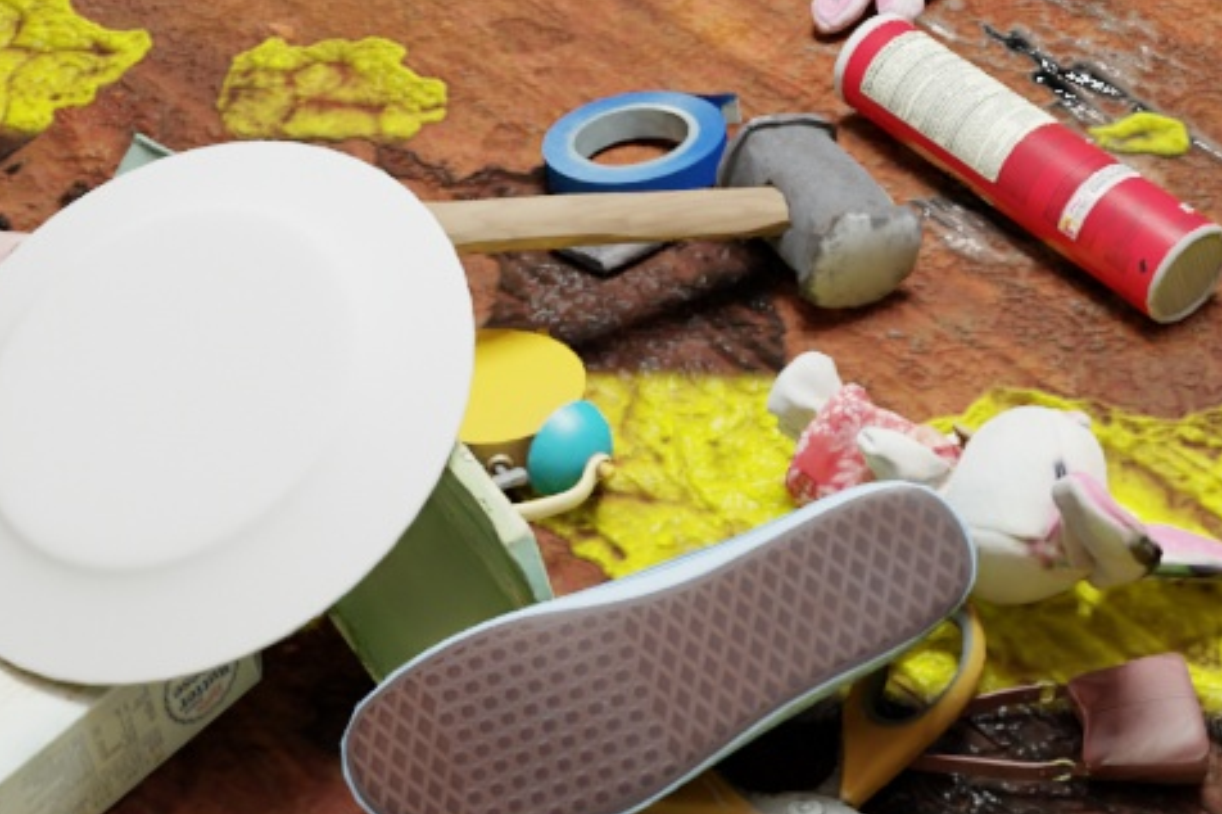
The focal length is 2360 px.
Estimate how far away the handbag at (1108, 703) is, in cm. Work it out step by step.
Edge pixels: (914, 762), (1208, 762)
Actual size: about 11.1 cm
Apparent size = 1208 - 914 = 294 px
Depth = focal length * actual size / apparent size = 2360 * 11.1 / 294 = 89.1 cm
